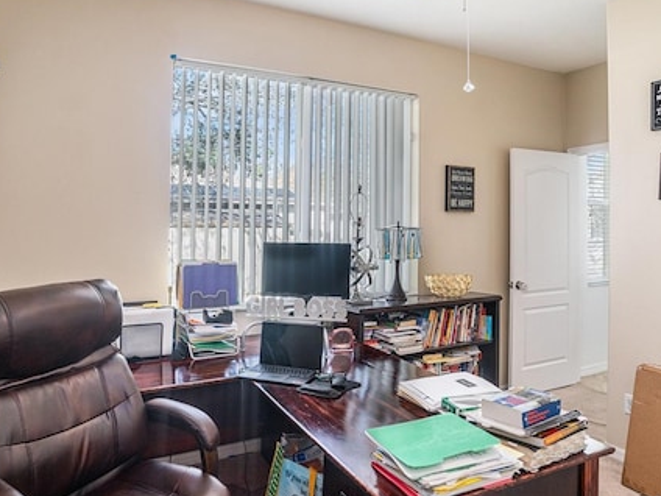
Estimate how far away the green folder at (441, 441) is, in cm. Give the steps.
Edge pixels: (367, 430), (498, 443)
Physical size ≈ 36.8 cm
Size in pixels = √((498 - 367)² + (443 - 430)²) = 132 px
Focal length ≈ 470 px
Distance = focal length × physical size / size in pixels = 470 × 36.8 / 132 = 131.0 cm
